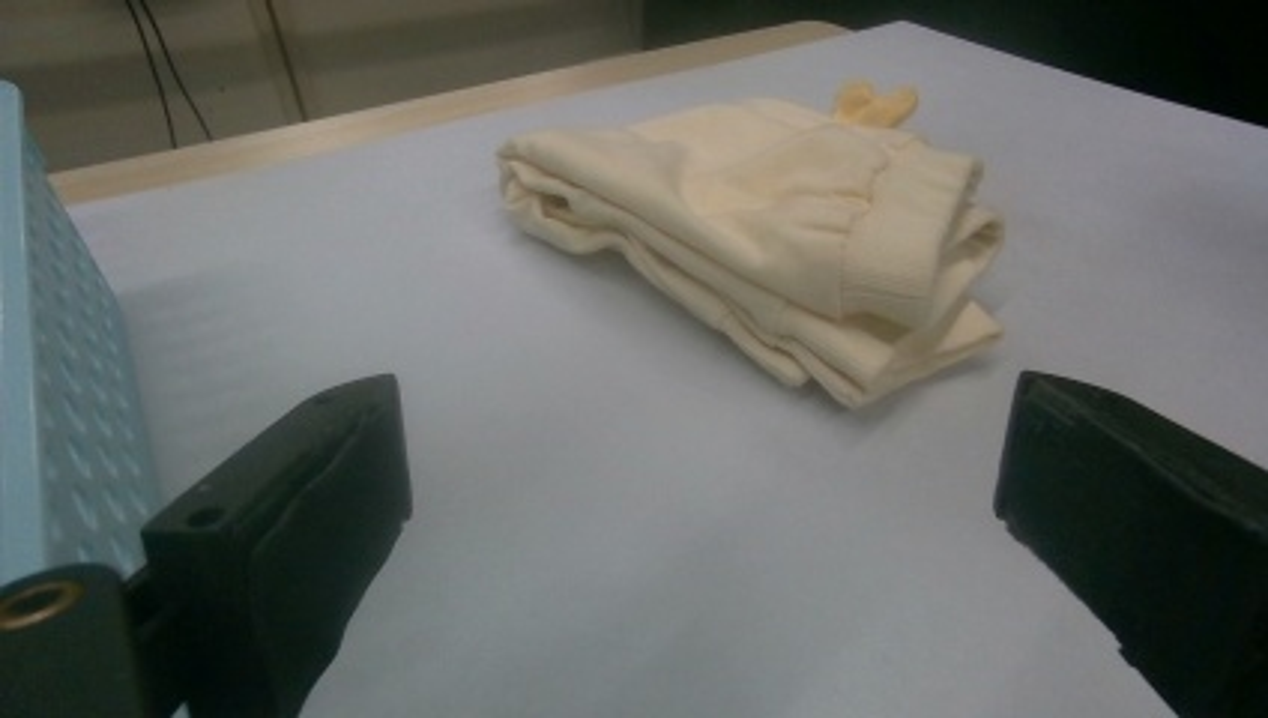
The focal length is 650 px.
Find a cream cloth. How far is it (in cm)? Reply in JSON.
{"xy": [793, 216], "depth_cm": 22.2}
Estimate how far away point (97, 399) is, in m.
0.161
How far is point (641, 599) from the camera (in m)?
0.177
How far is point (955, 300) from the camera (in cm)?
23.1
